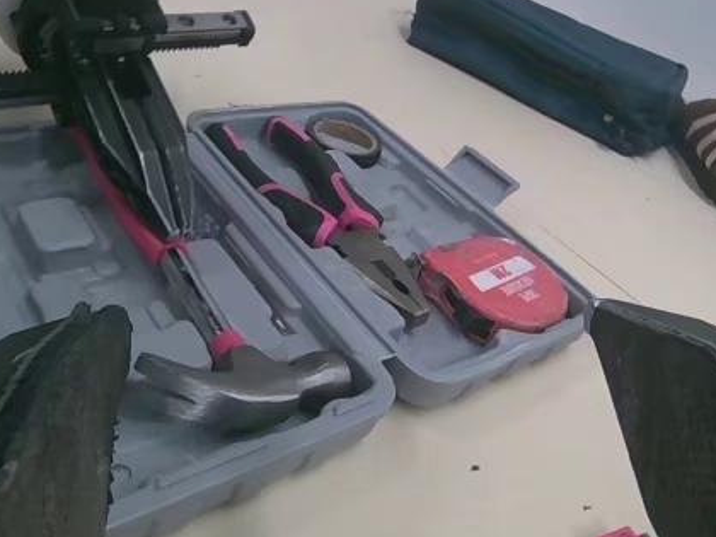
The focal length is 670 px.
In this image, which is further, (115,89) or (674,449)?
(115,89)

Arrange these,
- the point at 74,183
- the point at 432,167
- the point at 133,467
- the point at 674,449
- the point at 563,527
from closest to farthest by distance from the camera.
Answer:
the point at 674,449 < the point at 133,467 < the point at 563,527 < the point at 74,183 < the point at 432,167

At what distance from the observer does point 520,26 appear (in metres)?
0.540

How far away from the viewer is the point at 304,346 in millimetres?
242

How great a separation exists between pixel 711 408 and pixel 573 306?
23.6 centimetres

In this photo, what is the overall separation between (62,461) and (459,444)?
0.188 meters

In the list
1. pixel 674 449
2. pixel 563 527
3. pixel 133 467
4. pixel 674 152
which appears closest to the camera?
pixel 674 449

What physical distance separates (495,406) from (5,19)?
24.0 centimetres

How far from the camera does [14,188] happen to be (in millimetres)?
264

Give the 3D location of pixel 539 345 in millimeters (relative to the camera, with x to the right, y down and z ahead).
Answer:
(72, 31, 274)

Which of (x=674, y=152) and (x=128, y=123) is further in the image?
(x=674, y=152)

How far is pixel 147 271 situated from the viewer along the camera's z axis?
0.248m

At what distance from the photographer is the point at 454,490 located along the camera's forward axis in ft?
0.739

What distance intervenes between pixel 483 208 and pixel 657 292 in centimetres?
11.0

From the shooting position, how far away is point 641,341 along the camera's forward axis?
88 mm

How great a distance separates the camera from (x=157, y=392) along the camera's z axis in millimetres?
195

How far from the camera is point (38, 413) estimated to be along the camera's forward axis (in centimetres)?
6.4

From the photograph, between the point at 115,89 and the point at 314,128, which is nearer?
the point at 115,89

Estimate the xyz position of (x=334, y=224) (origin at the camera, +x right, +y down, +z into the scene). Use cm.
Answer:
(-1.1, -2.0, 29.6)

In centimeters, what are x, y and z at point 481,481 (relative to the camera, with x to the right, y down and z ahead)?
(4.1, 7.2, 23.1)

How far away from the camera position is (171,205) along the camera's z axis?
9.75 inches

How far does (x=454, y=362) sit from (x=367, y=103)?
0.819 ft

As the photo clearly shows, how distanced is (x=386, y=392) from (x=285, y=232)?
0.092 meters
